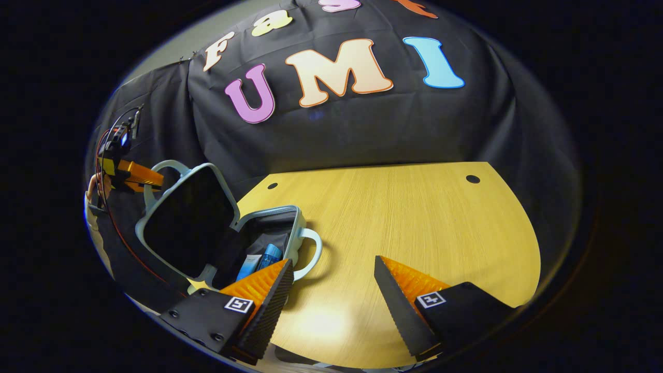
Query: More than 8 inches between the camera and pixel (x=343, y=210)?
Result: Yep
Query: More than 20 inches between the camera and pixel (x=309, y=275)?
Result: Nope
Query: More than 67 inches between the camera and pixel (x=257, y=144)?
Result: Nope
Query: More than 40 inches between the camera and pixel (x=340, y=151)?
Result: Nope
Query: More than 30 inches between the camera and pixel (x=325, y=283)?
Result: Nope
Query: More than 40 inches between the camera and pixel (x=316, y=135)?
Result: Nope
